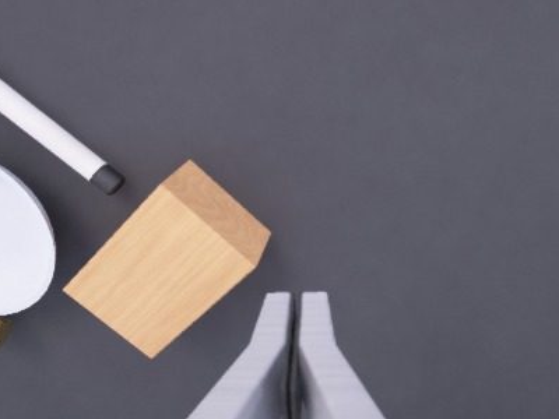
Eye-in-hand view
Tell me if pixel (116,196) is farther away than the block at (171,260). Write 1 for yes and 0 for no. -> 1
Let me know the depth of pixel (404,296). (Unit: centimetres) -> 22.3 centimetres.
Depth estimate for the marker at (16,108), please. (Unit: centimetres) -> 20.7 centimetres.
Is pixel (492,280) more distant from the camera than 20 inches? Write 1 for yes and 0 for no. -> 0
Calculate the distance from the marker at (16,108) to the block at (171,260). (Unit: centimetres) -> 9.7 centimetres.
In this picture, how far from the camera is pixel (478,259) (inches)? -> 8.1 inches.
